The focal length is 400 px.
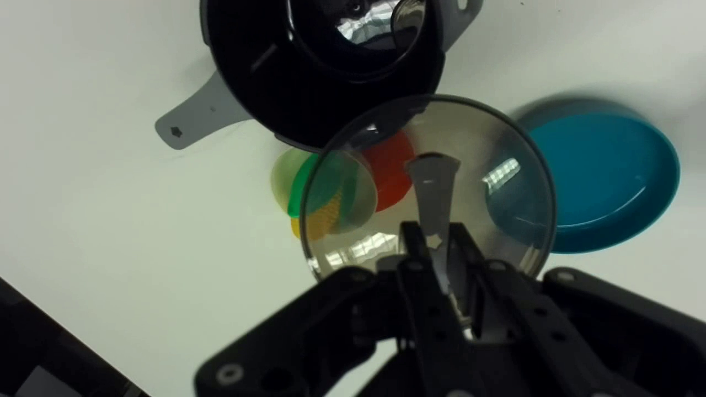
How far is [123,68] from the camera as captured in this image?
0.312 metres

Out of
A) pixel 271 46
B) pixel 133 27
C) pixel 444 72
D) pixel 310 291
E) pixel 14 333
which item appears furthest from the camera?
pixel 14 333

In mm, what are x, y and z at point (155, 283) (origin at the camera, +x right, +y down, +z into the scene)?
(-229, 95, 463)

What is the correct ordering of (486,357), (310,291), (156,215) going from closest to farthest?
1. (486,357)
2. (310,291)
3. (156,215)

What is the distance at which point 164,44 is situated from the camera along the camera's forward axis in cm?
29.4

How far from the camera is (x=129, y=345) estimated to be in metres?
0.555

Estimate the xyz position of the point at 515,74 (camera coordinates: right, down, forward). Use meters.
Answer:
(0.103, -0.081, 0.262)

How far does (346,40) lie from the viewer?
261 millimetres

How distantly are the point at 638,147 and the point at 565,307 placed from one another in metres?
0.204

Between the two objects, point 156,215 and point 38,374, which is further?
point 38,374

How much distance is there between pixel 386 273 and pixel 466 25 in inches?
4.61

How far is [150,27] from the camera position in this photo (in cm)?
28.9

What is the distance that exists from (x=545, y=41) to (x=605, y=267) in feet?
0.650

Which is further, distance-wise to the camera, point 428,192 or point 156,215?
point 156,215

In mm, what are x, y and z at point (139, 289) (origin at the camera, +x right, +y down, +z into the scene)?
(-255, 106, 477)

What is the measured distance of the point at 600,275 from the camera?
34.1 cm

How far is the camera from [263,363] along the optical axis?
87 mm

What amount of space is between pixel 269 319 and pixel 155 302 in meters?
0.451

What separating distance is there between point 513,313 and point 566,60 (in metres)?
0.213

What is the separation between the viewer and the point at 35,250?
1.546 feet

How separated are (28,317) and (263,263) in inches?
92.41

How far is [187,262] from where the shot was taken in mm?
432
